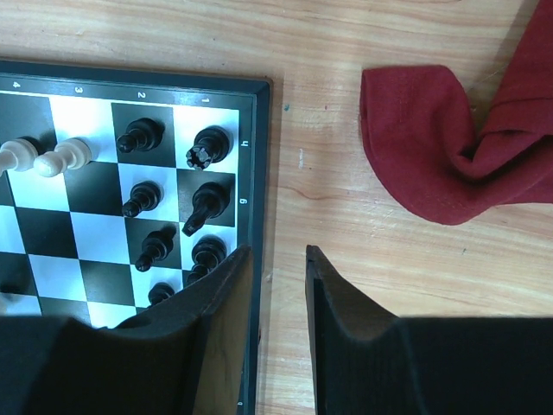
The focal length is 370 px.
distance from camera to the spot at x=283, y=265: 23.6 cm.
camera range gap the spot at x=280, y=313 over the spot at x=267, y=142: 6.3 cm.
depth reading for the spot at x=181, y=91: 18.1 cm.
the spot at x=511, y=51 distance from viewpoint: 17.3 cm.
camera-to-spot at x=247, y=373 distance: 25.4 cm.
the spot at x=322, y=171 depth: 20.8 cm.
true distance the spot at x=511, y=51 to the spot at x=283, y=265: 16.9 cm.
